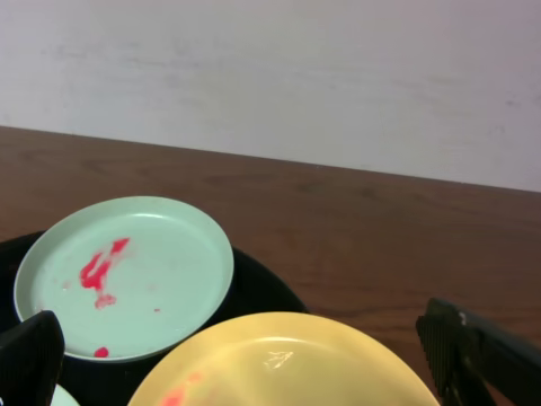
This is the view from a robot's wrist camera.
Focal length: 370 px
How far is the yellow plate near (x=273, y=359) from me, looking through this camera, in cm? Round it.
around 26cm
Is the gripper currently to the right of the yellow plate, so that it must move left? Answer yes or no.
no
